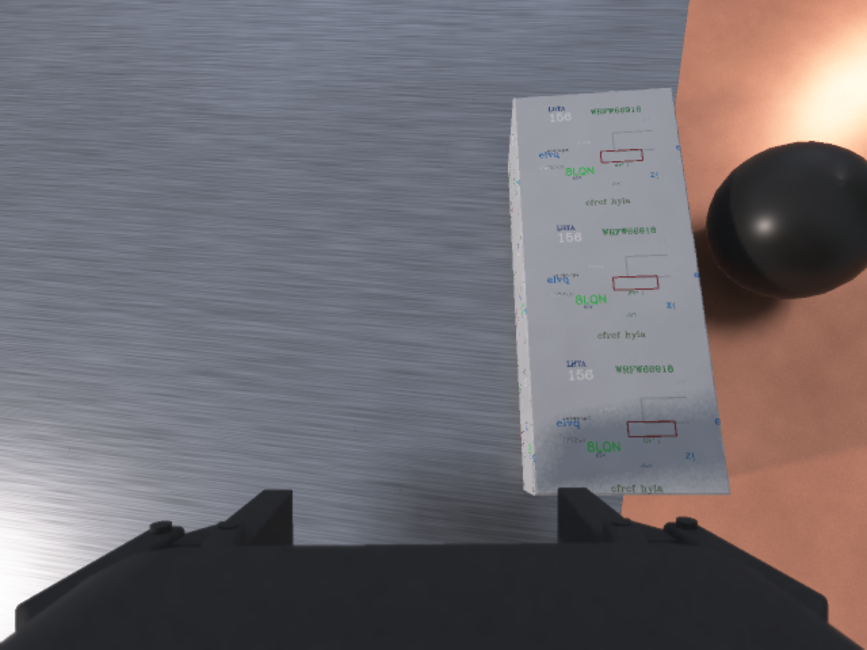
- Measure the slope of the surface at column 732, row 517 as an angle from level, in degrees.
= 0
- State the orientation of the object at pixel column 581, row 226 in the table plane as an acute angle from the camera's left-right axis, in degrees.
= 90
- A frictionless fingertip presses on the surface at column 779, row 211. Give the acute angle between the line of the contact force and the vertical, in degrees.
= 37
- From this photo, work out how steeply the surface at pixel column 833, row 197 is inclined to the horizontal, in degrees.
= 10
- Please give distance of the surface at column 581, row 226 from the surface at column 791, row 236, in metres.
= 0.079
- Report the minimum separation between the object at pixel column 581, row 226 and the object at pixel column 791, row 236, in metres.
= 0.018
